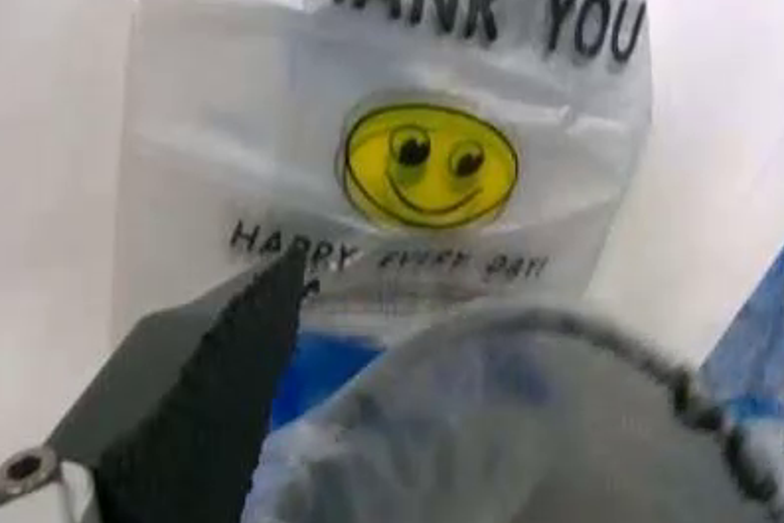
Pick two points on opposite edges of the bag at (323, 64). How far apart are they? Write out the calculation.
Real size ≈ 30.0 cm
Edge pixels: (131, 64), (648, 64)
Size in the image = 648 − 131 = 517 px
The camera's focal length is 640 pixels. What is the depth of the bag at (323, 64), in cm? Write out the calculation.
Depth = focal length × real size / size in the image = 640 × 30.0 / 517 = 37.1 cm
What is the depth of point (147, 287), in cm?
36.2
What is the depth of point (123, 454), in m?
0.08
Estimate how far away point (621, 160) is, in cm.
45.6
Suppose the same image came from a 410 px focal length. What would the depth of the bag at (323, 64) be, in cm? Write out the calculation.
Depth = focal length × real size / size in the image = 410 × 30.0 / 517 = 23.8 cm
